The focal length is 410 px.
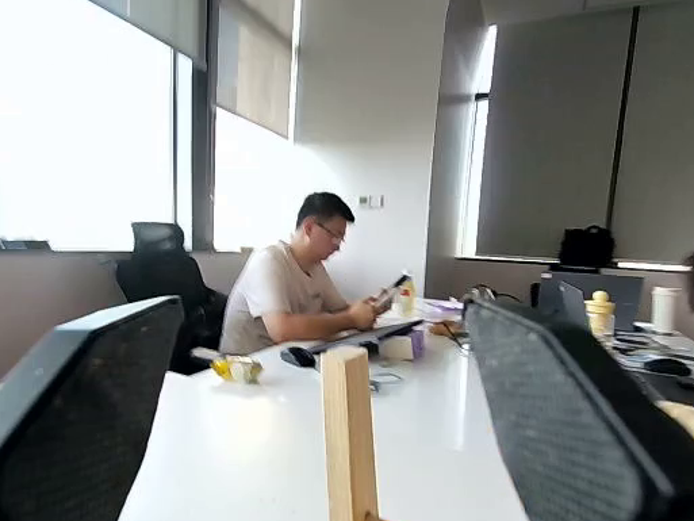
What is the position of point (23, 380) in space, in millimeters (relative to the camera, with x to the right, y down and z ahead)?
(-48, 18, 59)

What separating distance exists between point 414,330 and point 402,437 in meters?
0.387

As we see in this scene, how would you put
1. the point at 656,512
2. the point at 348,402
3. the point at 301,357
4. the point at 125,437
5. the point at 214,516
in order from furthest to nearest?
the point at 301,357
the point at 214,516
the point at 348,402
the point at 125,437
the point at 656,512

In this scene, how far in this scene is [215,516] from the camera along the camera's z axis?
1.244 ft

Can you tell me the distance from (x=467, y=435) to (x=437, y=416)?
2.35 inches

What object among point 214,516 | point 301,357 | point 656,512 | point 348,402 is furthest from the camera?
point 301,357

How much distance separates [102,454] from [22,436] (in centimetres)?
1.7

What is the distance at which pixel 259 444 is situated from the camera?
50.7 cm

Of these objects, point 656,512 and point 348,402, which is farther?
point 348,402

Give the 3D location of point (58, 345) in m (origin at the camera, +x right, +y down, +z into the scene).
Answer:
(-0.047, 0.014, 0.066)

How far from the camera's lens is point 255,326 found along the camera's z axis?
1.204m

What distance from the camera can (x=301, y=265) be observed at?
4.379 feet

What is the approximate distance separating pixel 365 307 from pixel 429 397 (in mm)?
371

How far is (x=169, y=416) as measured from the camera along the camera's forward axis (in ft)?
1.841

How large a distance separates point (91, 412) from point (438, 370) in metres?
0.818

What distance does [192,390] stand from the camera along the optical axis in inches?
25.51

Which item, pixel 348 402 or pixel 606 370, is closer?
pixel 606 370

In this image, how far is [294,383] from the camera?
70.5 cm

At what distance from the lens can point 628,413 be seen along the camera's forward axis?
5.6cm

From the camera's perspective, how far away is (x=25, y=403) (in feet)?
0.181

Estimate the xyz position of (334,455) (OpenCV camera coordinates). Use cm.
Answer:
(-0.7, 11.8, 24.1)

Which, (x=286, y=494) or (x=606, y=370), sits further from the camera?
(x=286, y=494)

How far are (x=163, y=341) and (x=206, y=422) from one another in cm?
52.5
